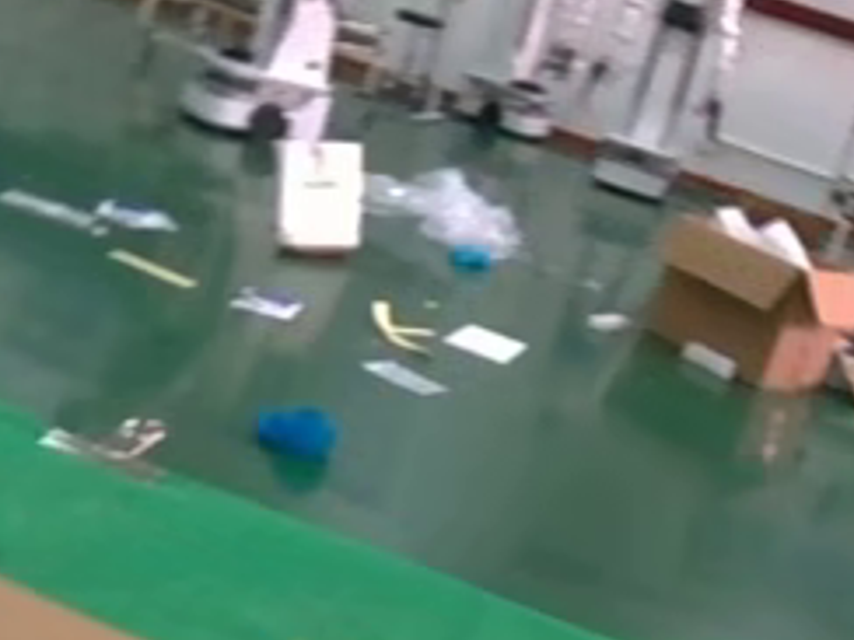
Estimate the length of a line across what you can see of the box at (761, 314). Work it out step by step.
True span ≈ 58.7 cm
Endpoints: (664, 281), (839, 342)
Span in the image = √((839 - 664)² + (342 - 281)²) = 185 px
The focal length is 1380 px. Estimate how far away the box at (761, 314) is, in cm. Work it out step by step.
Distance = focal length · true span / span in the image = 1380 · 58.7 / 185 = 437.9 cm
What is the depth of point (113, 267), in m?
3.57
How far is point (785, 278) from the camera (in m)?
4.11
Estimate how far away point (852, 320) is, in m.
4.29
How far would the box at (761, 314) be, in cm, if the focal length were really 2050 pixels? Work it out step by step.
Distance = focal length · true span / span in the image = 2050 · 58.7 / 185 = 650.5 cm
